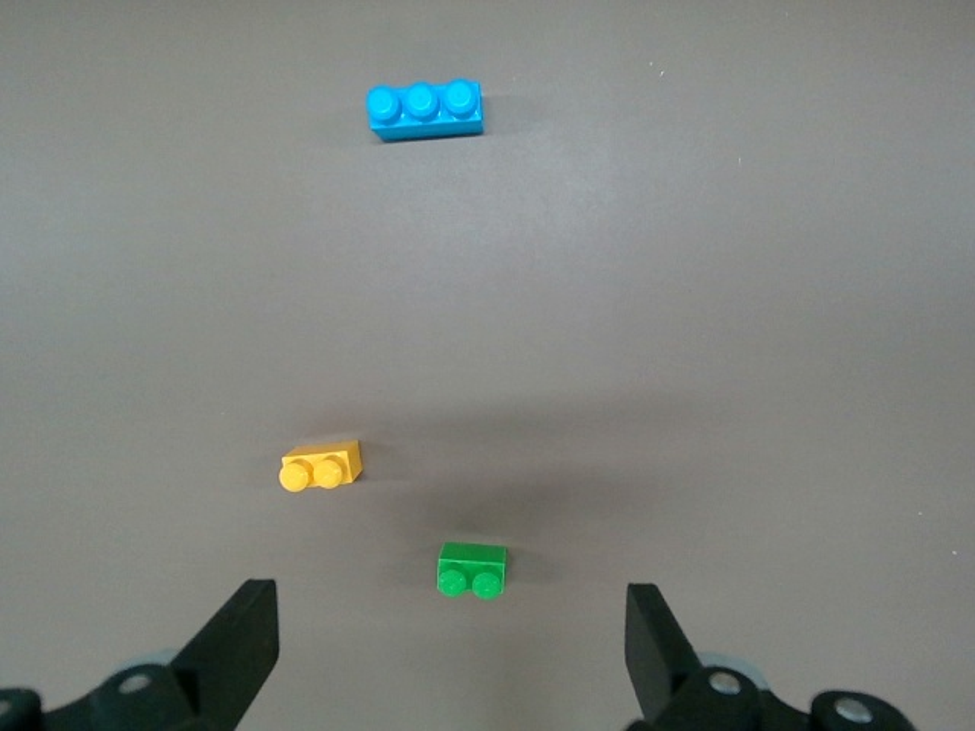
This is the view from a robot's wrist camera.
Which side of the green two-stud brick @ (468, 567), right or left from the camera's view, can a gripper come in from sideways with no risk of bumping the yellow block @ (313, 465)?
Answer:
right
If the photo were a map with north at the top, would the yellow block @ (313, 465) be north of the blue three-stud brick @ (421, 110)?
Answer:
no
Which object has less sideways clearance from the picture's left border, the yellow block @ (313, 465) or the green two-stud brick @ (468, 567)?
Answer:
the yellow block
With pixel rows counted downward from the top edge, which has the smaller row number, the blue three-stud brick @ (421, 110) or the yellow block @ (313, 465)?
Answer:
the blue three-stud brick
